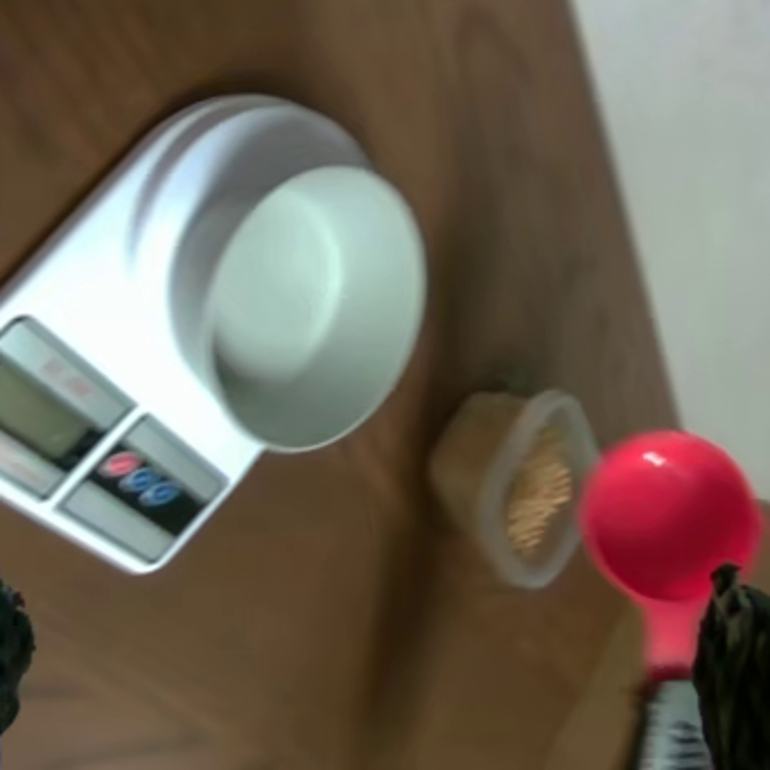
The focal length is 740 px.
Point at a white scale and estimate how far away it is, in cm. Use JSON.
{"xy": [71, 407], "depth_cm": 30.2}
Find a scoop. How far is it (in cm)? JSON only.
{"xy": [671, 522], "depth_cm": 27.9}
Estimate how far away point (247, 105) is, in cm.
31.2
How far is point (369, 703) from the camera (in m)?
0.57
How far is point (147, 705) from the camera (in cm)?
40.5
